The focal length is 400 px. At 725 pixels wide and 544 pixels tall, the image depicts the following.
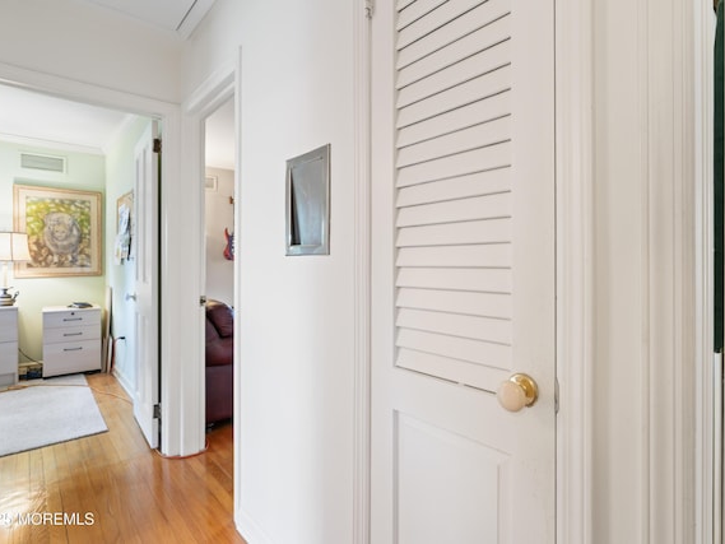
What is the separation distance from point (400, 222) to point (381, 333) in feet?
0.99

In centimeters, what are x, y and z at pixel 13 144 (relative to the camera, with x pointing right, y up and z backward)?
(-358, 131, -420)

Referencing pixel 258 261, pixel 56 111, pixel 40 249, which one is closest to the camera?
pixel 258 261

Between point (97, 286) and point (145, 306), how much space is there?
2571 mm

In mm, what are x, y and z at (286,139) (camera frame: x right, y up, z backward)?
(-285, 497, -1499)

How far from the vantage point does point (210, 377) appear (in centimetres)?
284

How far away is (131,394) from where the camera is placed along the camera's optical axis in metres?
3.63

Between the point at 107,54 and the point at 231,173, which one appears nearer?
the point at 107,54

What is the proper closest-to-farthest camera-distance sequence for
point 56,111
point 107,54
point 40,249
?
point 107,54 < point 56,111 < point 40,249

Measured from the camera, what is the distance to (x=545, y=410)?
0.69 metres

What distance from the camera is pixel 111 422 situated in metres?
3.06

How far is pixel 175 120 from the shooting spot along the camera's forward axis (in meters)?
2.48

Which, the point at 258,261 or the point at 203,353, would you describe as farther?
the point at 203,353

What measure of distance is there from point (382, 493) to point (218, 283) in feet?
15.0

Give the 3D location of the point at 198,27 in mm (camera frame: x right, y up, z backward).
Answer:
(-925, 1382, -2273)

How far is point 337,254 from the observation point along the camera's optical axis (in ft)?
4.05

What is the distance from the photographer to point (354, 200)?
1148 millimetres

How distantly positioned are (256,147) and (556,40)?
129 centimetres

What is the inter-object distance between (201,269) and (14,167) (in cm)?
325

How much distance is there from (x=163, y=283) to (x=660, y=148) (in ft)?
8.26

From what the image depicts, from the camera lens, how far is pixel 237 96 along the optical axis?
183 cm

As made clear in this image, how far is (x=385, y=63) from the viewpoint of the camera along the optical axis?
1.05m

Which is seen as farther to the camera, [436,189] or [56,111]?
[56,111]
